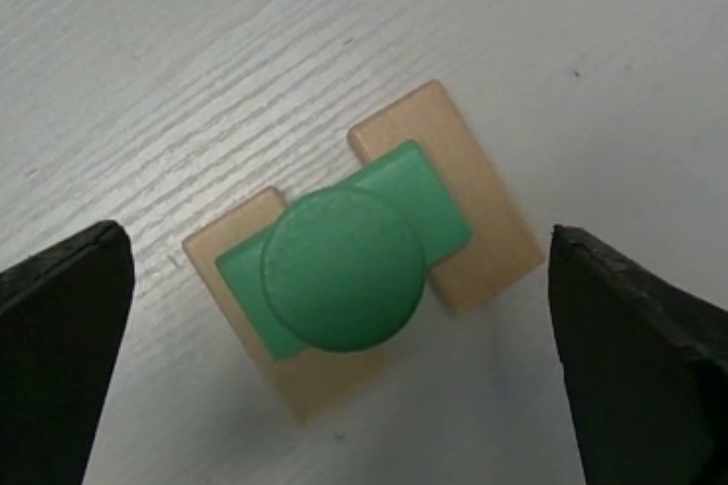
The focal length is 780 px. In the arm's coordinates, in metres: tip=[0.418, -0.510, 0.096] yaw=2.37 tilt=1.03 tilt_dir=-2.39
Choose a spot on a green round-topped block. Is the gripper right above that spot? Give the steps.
Green round-topped block: pixel (343, 258)
Where the gripper would land: (332, 248)
Gap right in the picture ≈ 0.002 m
Gap up in the picture ≈ -0.002 m
Picture right, in the arm's axes = (cos(yaw), sin(yaw)) = (cos(2.37), sin(2.37)) = (-0.717, 0.697)
Picture up, in the arm's axes = (-sin(yaw), cos(yaw)) = (-0.697, -0.717)
Move = gap right × picture right + gap up × picture up = 0.002 × (-0.717, 0.697) + (-0.002) × (-0.697, -0.717) = (0.000, 0.003) m
Target = tip + move = (0.418, -0.510) + (0.000, 0.003) = (0.418, -0.507) m
Length of the move = √(0.000² + 0.003²) = 0.003 m
Lined up (within 0.02 m)? 0.003 < 0.02, so yes
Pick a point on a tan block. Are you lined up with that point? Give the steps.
Tan block: pixel (501, 252)
Where the gripper would land: (332, 248)
Gap right in the picture ≈ 0.047 m
Gap up in the picture ≈ 0.000 m
Picture right, in the arm's axes = (cos(yaw), sin(yaw)) = (cos(2.37), sin(2.37)) = (-0.717, 0.697)
Picture up, in the arm's axes = (-sin(yaw), cos(yaw)) = (-0.697, -0.717)
Move = gap right × picture right + gap up × picture up = 0.047 × (-0.717, 0.697) + 0.000 × (-0.697, -0.717) = (-0.034, 0.033) m
Target = tip + move = (0.418, -0.510) + (-0.034, 0.033) = (0.384, -0.477) m
Length of the move = √((-0.034)² + 0.033²) = 0.047 m
Lined up (within 0.02 m)? 0.047 ≥ 0.02, so no
